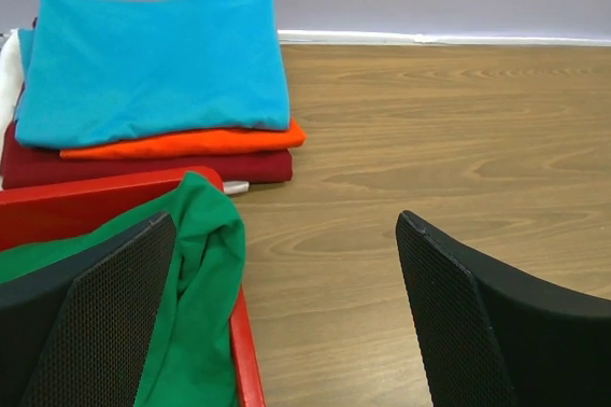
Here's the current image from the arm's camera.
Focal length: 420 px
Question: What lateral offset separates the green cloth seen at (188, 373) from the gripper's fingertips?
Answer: left: 75mm

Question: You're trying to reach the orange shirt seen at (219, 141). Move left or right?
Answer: left

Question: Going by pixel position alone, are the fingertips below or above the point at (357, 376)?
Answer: above

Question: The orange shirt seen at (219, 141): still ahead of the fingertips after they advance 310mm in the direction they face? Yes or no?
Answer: no

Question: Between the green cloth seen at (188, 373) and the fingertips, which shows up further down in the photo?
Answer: the green cloth seen at (188, 373)

